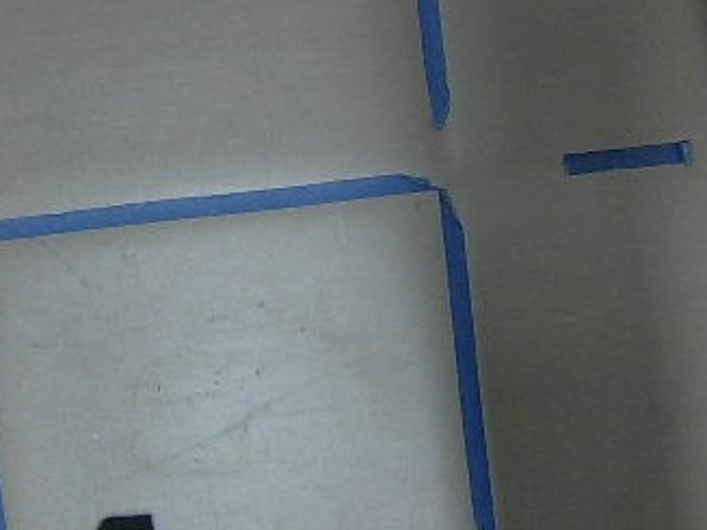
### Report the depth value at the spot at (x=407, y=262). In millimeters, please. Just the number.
484

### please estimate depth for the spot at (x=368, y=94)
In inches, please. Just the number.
18.6

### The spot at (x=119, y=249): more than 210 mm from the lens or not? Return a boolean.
true

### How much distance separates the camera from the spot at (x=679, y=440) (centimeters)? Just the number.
49.0

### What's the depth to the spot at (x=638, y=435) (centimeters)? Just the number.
49.1

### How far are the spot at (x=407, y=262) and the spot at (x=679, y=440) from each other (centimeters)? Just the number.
15.7

